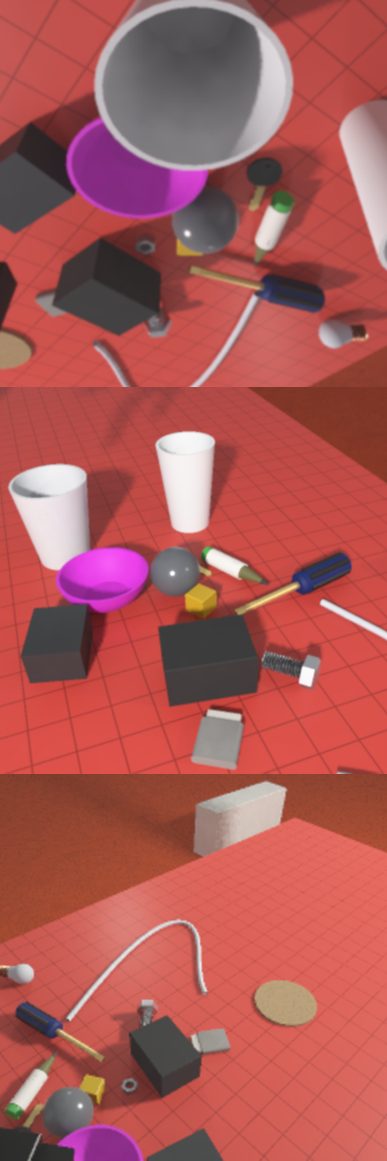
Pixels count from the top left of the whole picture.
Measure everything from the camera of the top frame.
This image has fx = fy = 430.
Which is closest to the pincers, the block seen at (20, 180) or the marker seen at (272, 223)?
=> the block
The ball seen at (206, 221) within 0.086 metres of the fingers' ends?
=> no
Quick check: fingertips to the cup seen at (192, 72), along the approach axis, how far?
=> approx. 0.16 metres
